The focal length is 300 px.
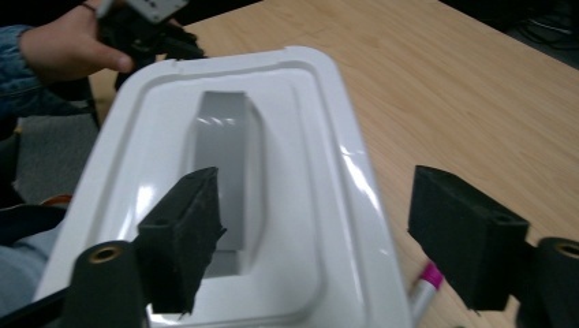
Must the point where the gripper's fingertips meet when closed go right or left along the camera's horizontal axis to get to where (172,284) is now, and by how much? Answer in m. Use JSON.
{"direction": "left", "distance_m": 0.035}

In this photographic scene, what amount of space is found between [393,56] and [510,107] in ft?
0.55

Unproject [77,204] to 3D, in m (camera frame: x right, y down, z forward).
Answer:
(-0.128, 0.024, 0.178)

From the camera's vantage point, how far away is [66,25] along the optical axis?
0.30m

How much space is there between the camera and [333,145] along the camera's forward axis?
0.629 feet

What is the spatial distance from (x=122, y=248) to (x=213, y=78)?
0.677 ft

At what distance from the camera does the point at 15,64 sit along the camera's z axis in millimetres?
310

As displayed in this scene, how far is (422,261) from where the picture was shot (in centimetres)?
26.4

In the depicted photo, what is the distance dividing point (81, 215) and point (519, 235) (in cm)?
20.5

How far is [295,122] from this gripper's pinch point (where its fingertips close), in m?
0.11

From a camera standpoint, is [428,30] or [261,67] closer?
[261,67]

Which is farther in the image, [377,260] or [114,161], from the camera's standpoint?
[114,161]

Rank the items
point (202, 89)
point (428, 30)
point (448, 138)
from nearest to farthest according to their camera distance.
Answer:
point (202, 89), point (448, 138), point (428, 30)

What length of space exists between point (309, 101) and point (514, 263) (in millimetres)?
173

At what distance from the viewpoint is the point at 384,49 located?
1.504 feet

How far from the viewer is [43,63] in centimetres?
31.2

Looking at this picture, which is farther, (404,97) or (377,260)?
(404,97)

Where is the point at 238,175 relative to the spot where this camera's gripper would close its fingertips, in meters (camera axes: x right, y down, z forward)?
(-0.034, -0.001, 0.036)

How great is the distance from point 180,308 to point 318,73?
0.20 meters

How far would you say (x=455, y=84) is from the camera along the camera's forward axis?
1.318 ft

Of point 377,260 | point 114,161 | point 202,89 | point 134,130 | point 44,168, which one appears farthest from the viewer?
point 44,168

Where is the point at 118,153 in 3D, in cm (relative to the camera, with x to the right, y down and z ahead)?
(-11.7, -0.7, 20.2)

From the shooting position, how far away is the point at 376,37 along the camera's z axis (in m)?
0.48

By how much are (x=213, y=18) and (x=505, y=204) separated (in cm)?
53.8

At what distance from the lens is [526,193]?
298 millimetres

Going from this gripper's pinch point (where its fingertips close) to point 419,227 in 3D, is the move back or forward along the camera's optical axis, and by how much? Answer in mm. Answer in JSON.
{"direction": "back", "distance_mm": 20}

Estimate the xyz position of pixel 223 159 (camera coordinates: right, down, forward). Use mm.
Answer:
(-33, -2, 149)
